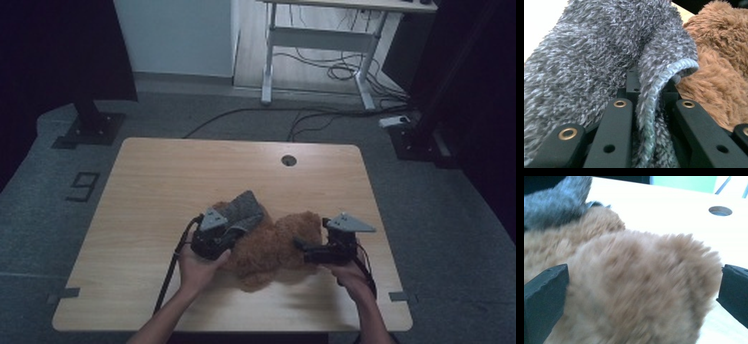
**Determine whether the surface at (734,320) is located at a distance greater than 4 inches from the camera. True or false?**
True.

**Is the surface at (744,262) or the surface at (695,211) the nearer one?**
The surface at (744,262).

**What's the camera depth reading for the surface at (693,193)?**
16.9 inches.

